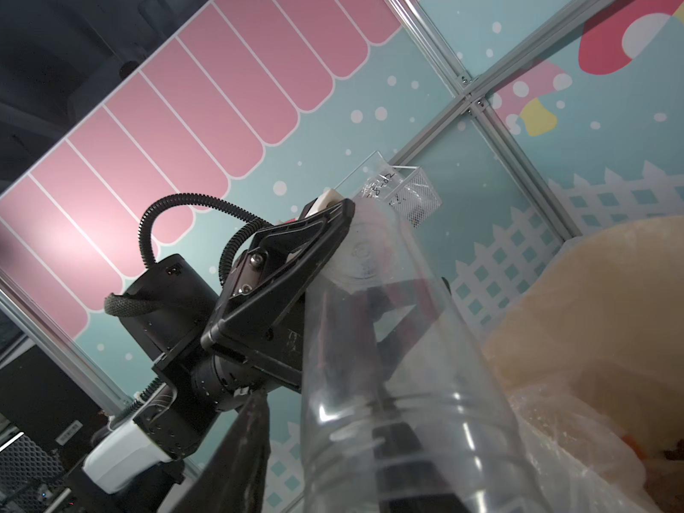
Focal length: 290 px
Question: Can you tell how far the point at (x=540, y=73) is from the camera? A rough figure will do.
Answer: Approximately 0.53 m

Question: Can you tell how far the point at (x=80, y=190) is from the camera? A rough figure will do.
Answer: Approximately 0.58 m

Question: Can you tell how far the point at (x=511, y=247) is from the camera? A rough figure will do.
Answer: Approximately 0.73 m

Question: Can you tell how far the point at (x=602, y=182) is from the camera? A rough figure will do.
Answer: Approximately 0.58 m

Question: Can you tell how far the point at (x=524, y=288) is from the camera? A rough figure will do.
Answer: Approximately 0.75 m

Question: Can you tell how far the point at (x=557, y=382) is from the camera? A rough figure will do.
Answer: Approximately 0.23 m

